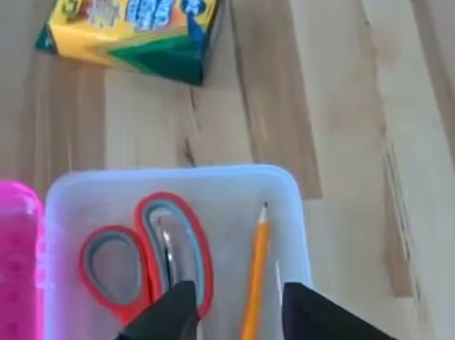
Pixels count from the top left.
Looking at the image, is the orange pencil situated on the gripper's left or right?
Right
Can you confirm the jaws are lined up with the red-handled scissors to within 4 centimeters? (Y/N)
N
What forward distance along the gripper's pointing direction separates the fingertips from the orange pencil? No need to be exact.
14 centimeters
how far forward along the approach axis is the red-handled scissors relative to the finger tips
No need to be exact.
13 centimeters
